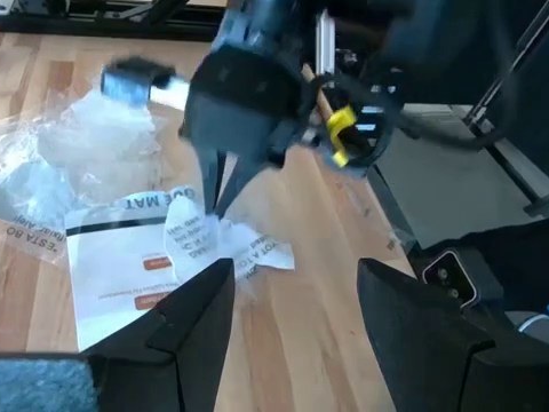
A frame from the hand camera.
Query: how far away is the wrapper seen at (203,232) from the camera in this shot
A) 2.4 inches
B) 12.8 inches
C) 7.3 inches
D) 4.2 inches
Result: B) 12.8 inches
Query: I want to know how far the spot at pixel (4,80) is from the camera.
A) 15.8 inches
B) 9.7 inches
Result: A) 15.8 inches
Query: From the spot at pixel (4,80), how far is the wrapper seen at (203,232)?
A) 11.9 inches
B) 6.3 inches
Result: A) 11.9 inches
